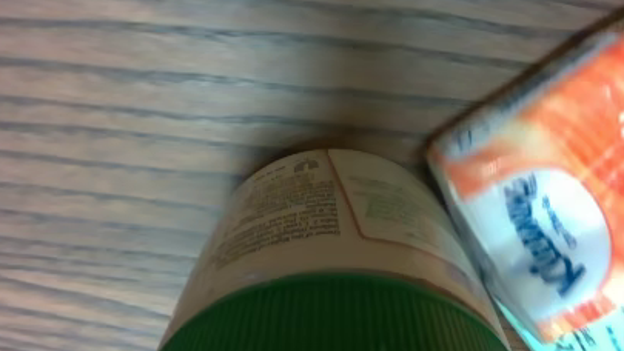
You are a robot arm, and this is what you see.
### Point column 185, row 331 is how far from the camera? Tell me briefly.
7.5 cm from the camera.

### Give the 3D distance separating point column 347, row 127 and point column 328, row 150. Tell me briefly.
I'd say 0.8 cm.

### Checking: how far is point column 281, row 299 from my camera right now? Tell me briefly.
The camera is 7.1 cm from point column 281, row 299.

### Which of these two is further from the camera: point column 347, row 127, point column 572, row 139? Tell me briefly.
I think point column 347, row 127.

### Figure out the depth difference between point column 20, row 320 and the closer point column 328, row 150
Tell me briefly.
Approximately 2.4 cm.

